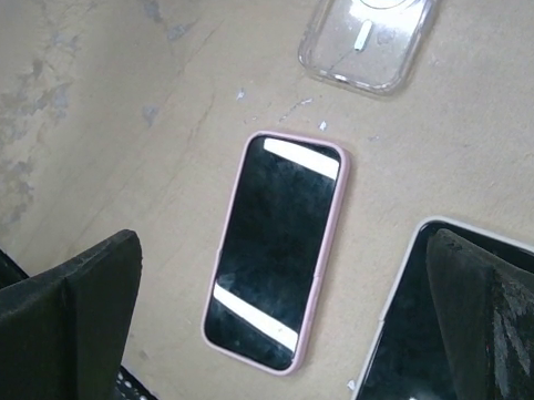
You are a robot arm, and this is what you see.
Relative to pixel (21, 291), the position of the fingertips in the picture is higher.
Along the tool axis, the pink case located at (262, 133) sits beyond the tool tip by 15 centimetres.
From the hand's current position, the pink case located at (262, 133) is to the left.
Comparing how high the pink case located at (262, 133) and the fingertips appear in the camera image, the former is higher.
